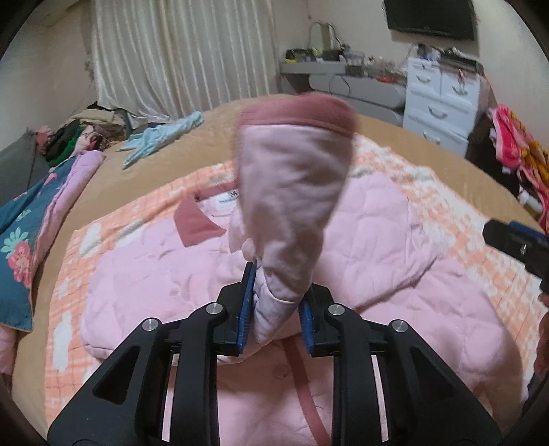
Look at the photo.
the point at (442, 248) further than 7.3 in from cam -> yes
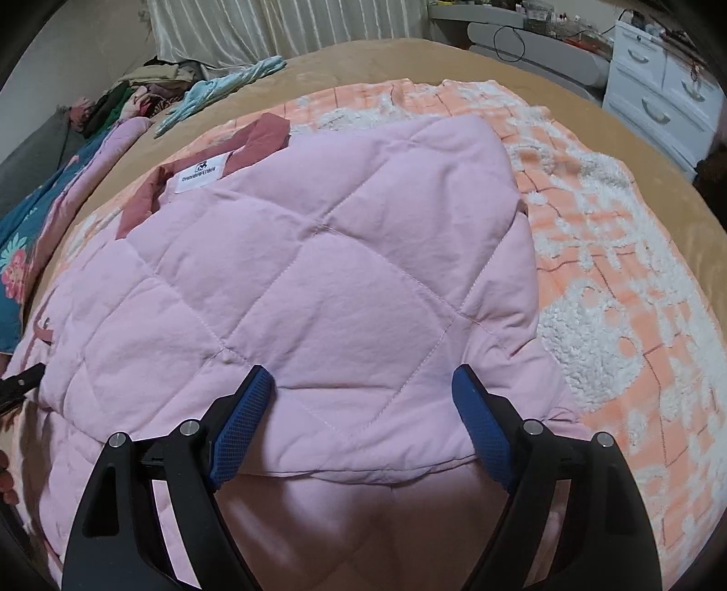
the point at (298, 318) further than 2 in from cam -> yes
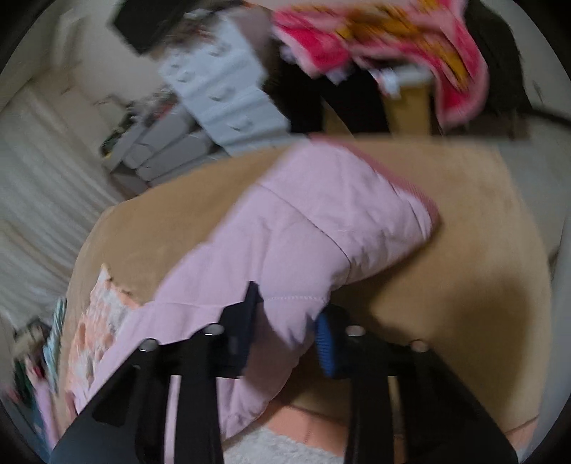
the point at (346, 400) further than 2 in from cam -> yes
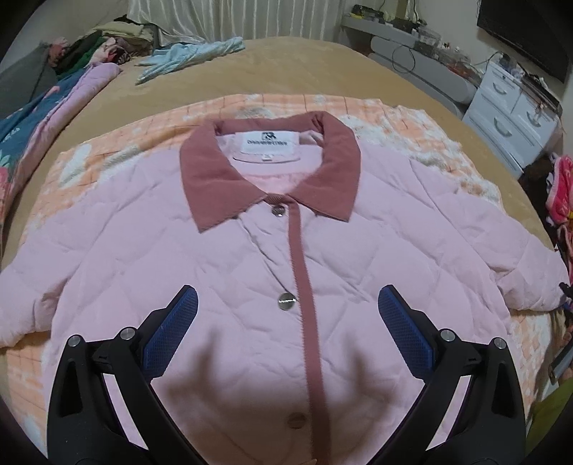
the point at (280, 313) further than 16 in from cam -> no
